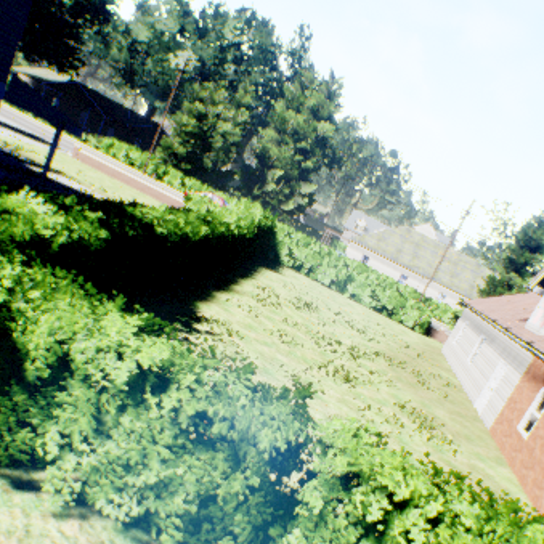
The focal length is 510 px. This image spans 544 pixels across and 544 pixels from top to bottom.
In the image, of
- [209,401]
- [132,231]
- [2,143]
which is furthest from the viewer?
[2,143]

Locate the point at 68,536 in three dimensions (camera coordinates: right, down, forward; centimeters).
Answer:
(-221, 289, 539)

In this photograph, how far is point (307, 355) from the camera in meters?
16.8

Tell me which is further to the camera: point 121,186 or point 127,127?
point 127,127

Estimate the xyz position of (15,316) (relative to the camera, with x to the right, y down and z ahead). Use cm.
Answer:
(-279, 53, 582)

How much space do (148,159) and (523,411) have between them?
47575 mm

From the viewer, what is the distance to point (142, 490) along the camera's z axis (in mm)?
5337

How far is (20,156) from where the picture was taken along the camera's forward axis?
29975 millimetres

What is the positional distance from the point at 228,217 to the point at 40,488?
19932mm

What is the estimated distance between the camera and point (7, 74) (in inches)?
773

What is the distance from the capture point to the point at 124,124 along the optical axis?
72.6 meters

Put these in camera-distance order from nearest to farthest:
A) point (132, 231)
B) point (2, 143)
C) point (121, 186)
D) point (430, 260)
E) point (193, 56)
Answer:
point (132, 231)
point (2, 143)
point (121, 186)
point (430, 260)
point (193, 56)

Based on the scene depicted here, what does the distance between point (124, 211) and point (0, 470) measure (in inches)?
335

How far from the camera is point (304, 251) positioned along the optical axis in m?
36.8

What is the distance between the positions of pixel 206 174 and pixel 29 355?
2910 inches

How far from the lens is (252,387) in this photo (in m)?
6.21

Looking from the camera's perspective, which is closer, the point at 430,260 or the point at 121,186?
the point at 121,186

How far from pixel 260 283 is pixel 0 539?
21.3 meters

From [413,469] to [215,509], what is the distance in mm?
2216

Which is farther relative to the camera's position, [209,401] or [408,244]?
[408,244]

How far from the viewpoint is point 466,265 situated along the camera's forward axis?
62.7m

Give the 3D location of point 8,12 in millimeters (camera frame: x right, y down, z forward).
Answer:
(-8444, -8218, 18716)

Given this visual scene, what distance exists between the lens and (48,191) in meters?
24.1
